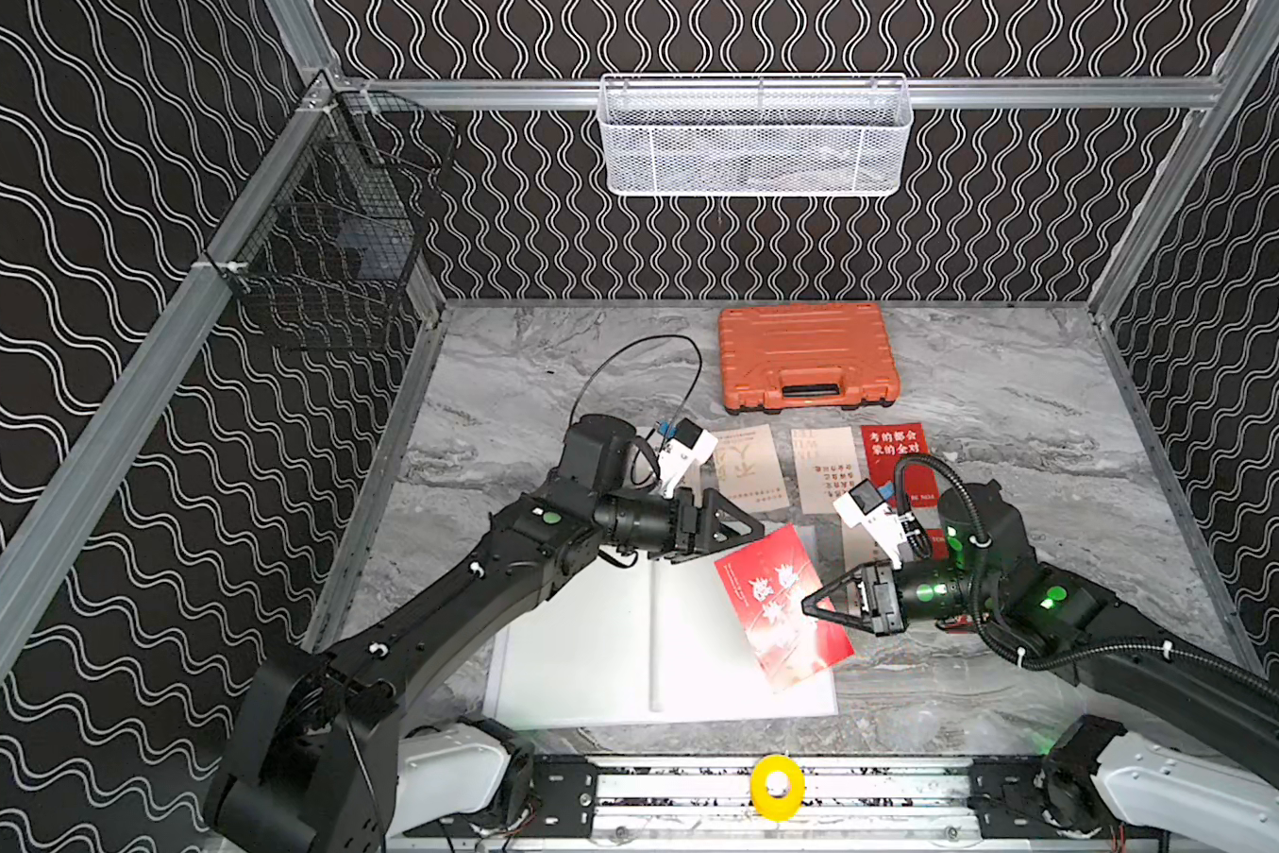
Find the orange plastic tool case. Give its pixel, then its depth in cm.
(788, 359), 110.4 cm
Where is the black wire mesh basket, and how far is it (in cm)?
(328, 255), 95.8 cm
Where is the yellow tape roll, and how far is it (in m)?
(771, 809), 0.750 m
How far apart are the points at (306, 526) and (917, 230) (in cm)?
99.8
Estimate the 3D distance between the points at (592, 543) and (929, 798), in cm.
48.1
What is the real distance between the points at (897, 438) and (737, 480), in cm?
25.1
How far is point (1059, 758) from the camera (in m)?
0.676
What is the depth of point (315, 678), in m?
0.447
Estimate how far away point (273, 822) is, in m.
0.415
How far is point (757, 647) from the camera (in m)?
0.718
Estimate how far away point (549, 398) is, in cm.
111.0
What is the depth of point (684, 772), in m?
0.791
